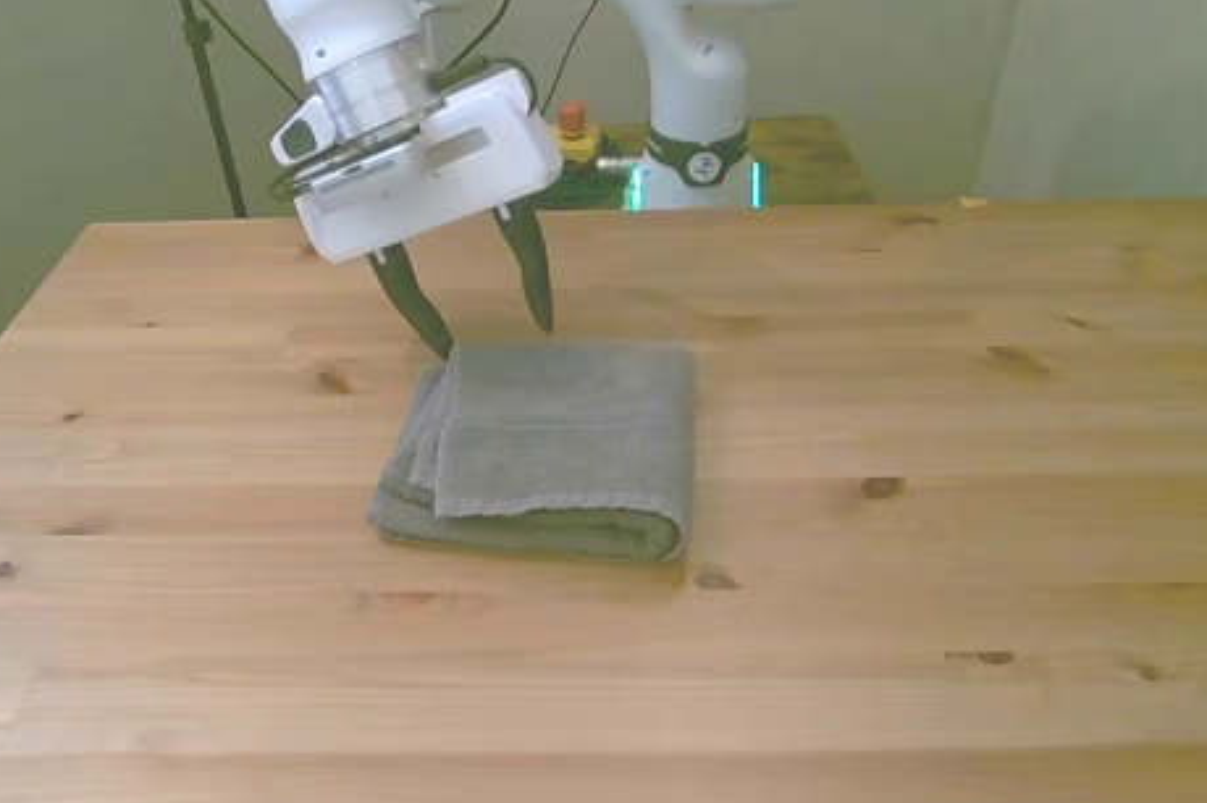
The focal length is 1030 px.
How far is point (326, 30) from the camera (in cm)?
66.5
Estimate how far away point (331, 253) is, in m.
0.759
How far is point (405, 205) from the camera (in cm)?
72.2
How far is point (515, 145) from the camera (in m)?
0.675
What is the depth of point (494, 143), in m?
0.680
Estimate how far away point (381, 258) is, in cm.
75.5
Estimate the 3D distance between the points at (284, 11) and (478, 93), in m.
0.135
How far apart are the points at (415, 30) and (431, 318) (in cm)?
21.0
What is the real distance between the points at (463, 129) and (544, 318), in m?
0.145
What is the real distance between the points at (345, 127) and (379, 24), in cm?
7.0
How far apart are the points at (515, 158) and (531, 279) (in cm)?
8.9
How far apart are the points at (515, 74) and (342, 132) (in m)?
0.122
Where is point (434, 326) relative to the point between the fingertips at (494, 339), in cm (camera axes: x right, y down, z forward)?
-4.5, -0.9, 0.8
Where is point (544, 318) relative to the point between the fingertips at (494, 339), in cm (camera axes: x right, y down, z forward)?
3.7, -1.6, -2.9
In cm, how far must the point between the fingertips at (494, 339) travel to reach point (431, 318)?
5.0
